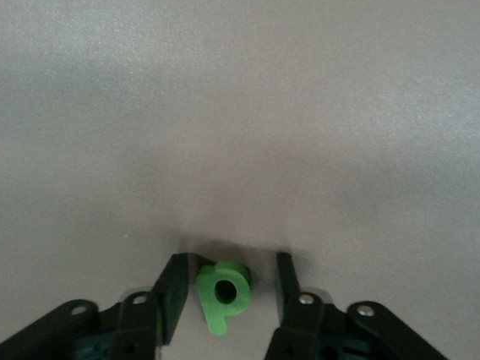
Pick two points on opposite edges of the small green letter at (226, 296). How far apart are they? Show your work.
True size ~ 2.3 cm
Endpoints: (201, 303), (249, 290)
Size in pixels = sqrt((249 - 201)**2 + (303 - 290)**2) = 50 px
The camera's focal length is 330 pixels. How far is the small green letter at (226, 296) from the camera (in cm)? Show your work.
Distance from the camera = focal length * true size / size in pixels = 330 * 2.3 / 50 = 15.2 cm
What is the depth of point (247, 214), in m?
0.151
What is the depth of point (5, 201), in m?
0.158
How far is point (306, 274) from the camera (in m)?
0.154
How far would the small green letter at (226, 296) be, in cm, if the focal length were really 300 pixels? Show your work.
Distance from the camera = focal length * true size / size in pixels = 300 * 2.3 / 50 = 13.8 cm
